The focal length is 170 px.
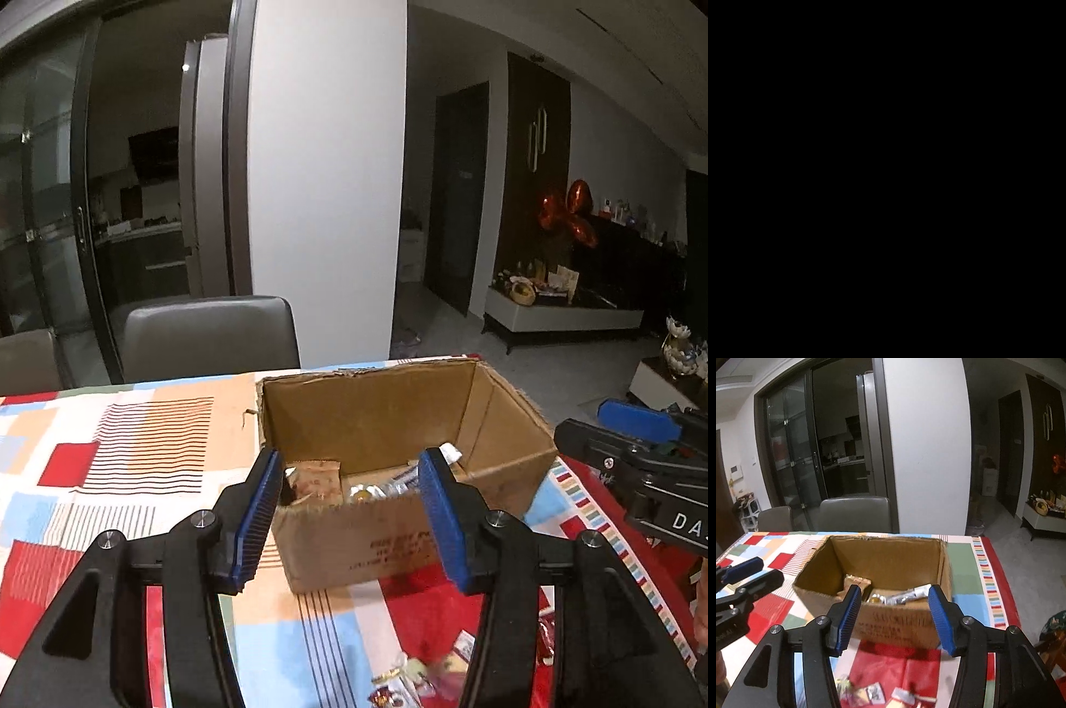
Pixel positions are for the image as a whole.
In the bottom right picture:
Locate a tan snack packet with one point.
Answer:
(856, 581)

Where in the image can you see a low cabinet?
(1062,522)

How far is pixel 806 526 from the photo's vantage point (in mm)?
1860

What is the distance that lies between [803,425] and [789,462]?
1.465 feet

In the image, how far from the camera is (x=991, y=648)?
5.8cm

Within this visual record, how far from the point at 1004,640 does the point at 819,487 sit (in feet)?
5.731

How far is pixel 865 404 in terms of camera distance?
1166 mm

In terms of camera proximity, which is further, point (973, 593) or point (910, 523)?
point (910, 523)

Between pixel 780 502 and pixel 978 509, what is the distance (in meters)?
2.920

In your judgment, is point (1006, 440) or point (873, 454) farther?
point (1006, 440)

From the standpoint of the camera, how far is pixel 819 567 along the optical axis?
0.296 m

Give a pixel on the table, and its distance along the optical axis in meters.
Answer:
(987, 573), 0.389 meters

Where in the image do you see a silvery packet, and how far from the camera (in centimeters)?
[911, 594], 32.8 centimeters

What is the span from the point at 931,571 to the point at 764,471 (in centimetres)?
212.0

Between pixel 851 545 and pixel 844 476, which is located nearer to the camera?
pixel 851 545

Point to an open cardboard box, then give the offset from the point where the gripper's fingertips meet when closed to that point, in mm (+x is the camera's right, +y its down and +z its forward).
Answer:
(890,562), offset (-6, 16, 206)

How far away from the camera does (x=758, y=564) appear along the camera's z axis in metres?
0.148

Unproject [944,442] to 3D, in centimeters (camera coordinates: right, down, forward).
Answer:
(38.4, -66.9, 103.8)

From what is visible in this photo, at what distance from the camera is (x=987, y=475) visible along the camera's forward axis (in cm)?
274.7

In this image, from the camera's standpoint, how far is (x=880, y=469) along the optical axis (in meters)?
1.394

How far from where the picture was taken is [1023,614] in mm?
859

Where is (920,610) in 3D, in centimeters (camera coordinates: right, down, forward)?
(3.3, 8.5, 16.9)
